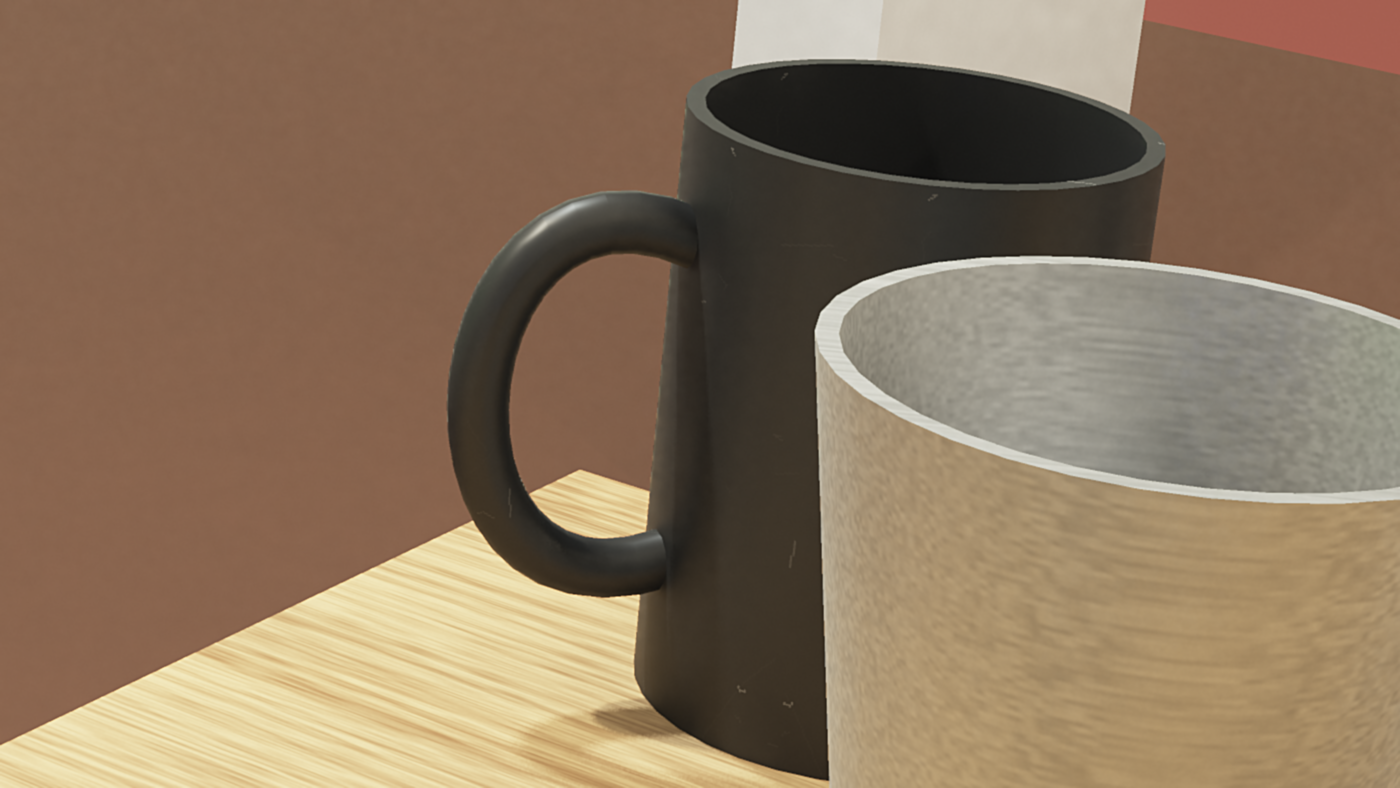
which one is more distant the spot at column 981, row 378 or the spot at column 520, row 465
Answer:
The spot at column 520, row 465
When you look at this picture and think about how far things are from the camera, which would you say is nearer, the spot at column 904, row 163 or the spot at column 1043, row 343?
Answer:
The spot at column 1043, row 343
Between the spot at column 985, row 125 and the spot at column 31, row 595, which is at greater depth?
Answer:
The spot at column 31, row 595
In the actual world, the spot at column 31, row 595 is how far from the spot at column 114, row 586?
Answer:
~71 mm
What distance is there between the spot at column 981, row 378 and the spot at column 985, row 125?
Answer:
~113 mm
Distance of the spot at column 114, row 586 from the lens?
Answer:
~2683 mm
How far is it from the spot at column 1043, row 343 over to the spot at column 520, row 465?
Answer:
~2601 mm
